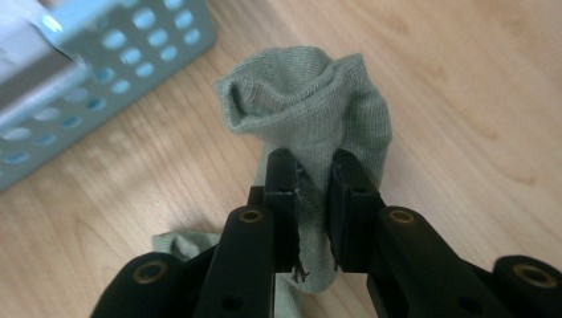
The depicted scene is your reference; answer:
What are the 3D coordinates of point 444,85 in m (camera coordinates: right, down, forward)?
(0.101, -0.046, 0.176)

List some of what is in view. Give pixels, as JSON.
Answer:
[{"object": "green sock", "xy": [318, 119]}]

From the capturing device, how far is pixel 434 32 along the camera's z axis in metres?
0.180

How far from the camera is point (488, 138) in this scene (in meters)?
0.172

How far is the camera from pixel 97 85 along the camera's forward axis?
13.3cm

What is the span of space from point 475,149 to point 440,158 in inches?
0.88

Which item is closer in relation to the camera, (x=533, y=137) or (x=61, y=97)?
(x=61, y=97)

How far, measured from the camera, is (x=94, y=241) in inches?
6.15

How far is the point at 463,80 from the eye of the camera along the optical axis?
0.579 feet

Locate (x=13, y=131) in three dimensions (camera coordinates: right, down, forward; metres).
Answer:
(-0.115, -0.012, 0.123)

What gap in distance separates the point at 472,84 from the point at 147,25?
184mm

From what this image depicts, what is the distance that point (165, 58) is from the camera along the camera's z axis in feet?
0.493

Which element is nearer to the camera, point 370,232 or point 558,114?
point 370,232

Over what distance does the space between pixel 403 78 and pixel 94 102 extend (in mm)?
172

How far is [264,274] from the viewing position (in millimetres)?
51

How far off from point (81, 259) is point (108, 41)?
115 mm

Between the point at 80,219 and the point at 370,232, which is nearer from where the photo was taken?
the point at 370,232

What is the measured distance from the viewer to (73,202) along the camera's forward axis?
158 millimetres
